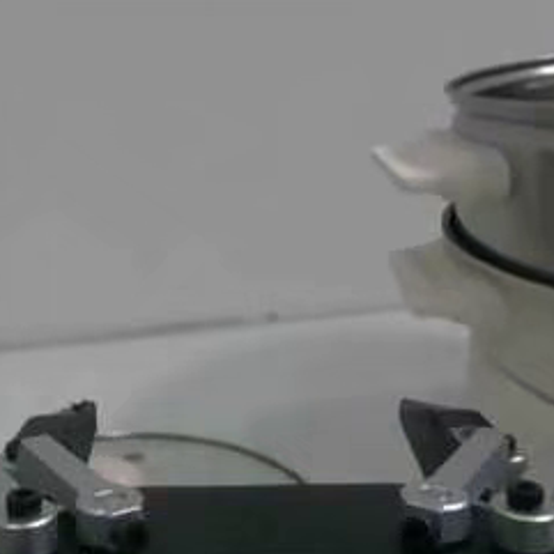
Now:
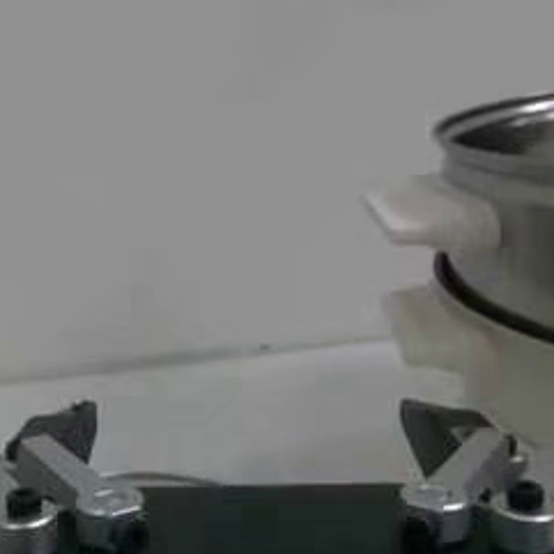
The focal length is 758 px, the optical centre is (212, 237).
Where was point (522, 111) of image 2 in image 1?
[537, 73]
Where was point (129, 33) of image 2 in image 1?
out of view
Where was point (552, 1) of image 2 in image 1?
out of view
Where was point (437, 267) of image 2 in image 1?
[446, 225]
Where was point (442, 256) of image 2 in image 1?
[451, 212]
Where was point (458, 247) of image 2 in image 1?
[468, 195]
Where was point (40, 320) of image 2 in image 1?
[47, 286]
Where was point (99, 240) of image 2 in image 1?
[107, 206]
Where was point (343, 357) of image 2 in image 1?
[349, 326]
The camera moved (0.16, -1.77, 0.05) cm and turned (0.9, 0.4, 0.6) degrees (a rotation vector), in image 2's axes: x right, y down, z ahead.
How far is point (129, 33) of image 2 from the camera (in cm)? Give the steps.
Same point in image 1: out of view, so can't triangulate
Depth by eye ≈ 61.0 cm
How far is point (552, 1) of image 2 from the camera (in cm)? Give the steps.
Same point in image 1: out of view, so can't triangulate
Depth by eye ≈ 60.9 cm
